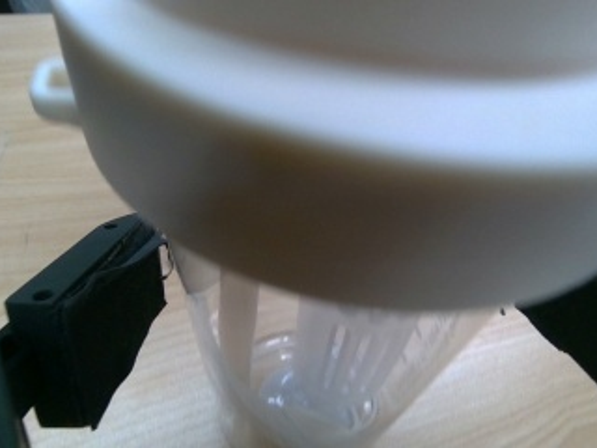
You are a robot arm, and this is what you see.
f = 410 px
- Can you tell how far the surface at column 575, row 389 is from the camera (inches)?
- 7.5 inches
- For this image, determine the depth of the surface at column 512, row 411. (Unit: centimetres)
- 18.2 centimetres
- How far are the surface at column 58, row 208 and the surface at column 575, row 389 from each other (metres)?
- 0.292 metres
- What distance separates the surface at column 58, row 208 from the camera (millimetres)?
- 241 millimetres
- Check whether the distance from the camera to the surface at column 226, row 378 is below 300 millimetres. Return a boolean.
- True
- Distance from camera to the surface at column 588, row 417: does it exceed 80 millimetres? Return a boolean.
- True
